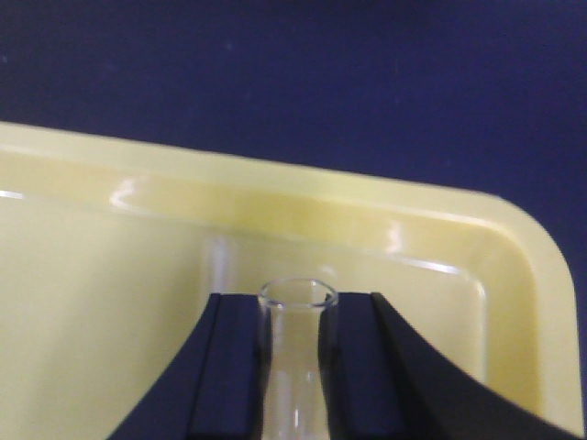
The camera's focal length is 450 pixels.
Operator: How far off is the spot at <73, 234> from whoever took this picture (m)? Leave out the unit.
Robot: 0.237
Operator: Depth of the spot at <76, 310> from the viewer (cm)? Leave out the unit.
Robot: 22.0
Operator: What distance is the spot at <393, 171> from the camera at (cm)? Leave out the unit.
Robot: 24.3
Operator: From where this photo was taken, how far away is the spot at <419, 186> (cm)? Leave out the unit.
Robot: 20.3
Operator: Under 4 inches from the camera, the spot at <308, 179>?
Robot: no
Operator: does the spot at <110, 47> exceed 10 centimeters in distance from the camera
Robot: yes
